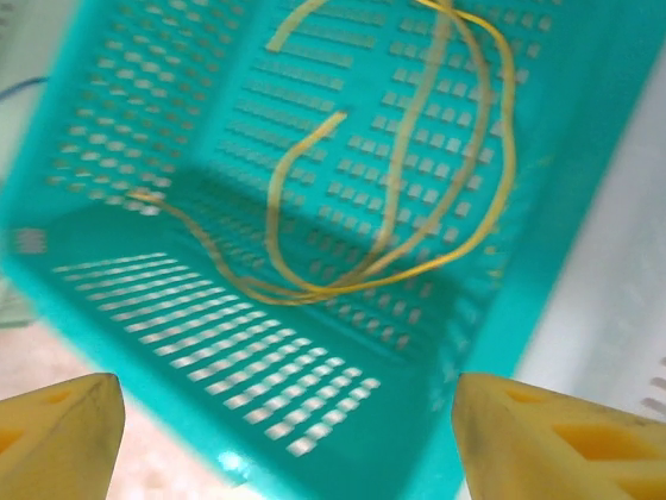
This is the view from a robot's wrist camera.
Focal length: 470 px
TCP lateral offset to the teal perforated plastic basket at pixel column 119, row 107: 10 centimetres left
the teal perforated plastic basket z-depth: 28 centimetres
